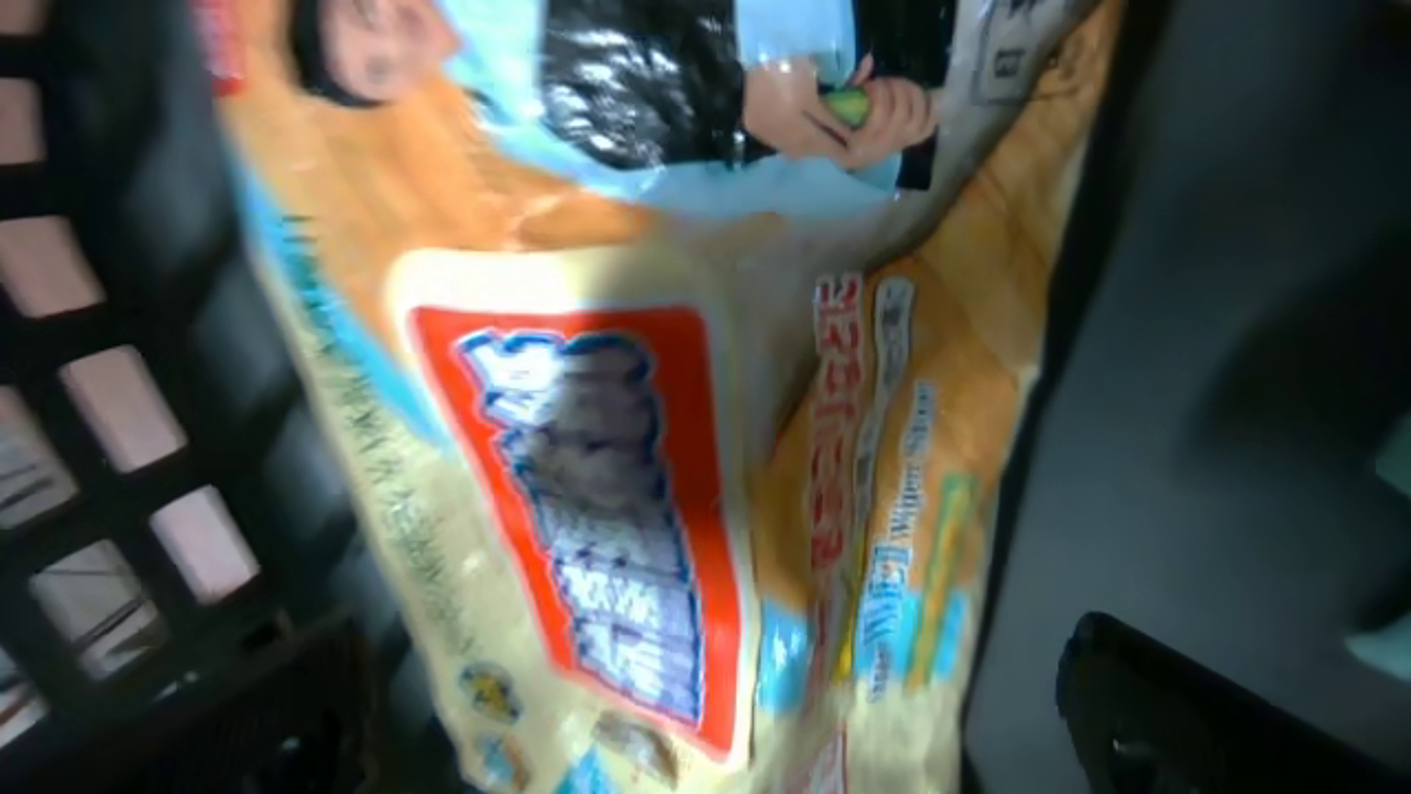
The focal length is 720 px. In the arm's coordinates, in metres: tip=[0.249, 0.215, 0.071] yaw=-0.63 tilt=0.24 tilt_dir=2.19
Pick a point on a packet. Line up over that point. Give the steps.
Packet: at (642, 444)
Spot straight below the gripper: (728, 585)
Gap right in the image ≈ -0.011 m
Gap up in the image ≈ 0.024 m
Image right, in the arm's axes = (cos(yaw), sin(yaw)) = (cos(-0.63), sin(-0.63)) = (0.808, -0.589)
Image up, in the arm's axes = (-sin(yaw), cos(yaw)) = (0.589, 0.808)
Move = gap right · image right + gap up · image up = -0.011 · (0.808, -0.589) + 0.024 · (0.589, 0.808) = (0.005, 0.026) m
Target = tip + move = (0.249, 0.215) + (0.005, 0.026) = (0.254, 0.241) m
Distance to move = √(0.005² + 0.026²) = 0.026 m
Lined up to begin with (within 0.02 m)? 0.026 ≥ 0.02, so no
